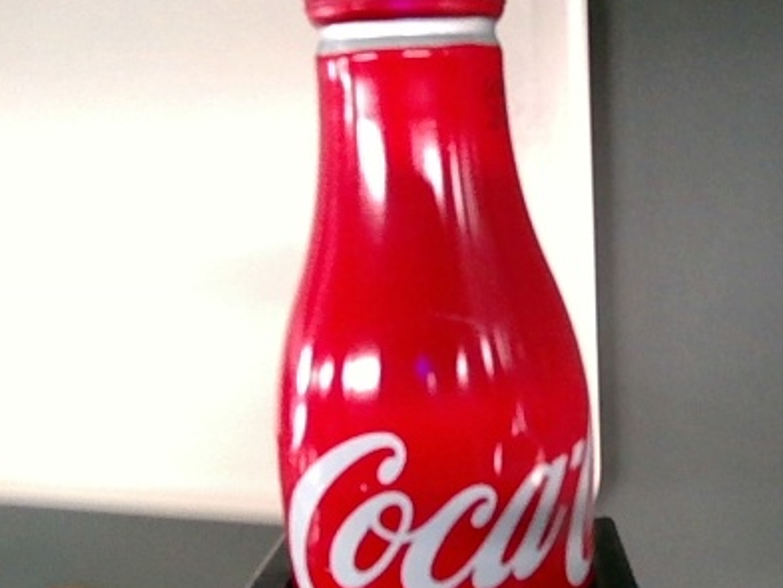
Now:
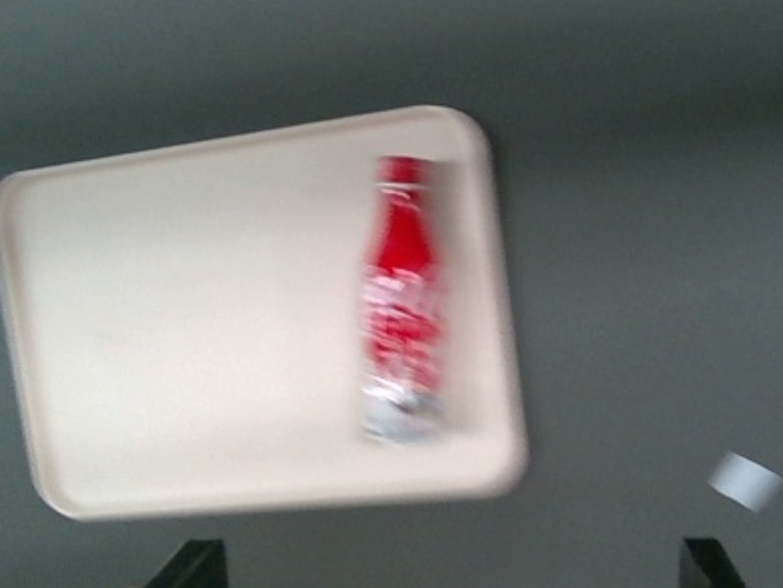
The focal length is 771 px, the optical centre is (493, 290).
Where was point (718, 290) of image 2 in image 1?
out of view
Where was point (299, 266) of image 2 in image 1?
[277, 160]
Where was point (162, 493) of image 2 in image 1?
[74, 472]
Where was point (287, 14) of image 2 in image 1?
out of view
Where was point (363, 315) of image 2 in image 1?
hidden
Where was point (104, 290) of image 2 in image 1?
out of view
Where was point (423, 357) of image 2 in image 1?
hidden
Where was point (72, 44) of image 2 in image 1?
out of view
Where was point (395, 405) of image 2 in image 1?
hidden
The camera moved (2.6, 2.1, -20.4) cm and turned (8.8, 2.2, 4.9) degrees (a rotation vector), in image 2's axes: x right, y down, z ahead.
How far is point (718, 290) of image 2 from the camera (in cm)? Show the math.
Same point in image 1: out of view, so can't triangulate
Depth by eye ≈ 50.6 cm
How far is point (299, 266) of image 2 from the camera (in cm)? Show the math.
Same point in image 1: (277, 160)
Lens distortion: small
Without the rotation = (277, 160) rotated by (-8.8, -2.2, -4.9) degrees = (242, 299)
Shift in x = 242 - 299 = -57 px
Pixels from centre = 242 - 493 = -251 px
Depth = (focal length * move right - pixels from centre * move ahead) / shift = (771 * 2.6 - (-251) * (-20.4)) / (-57) = (2004.6 - 5120.4) / (-57) = -3115.8 / (-57) = 54.7 cm
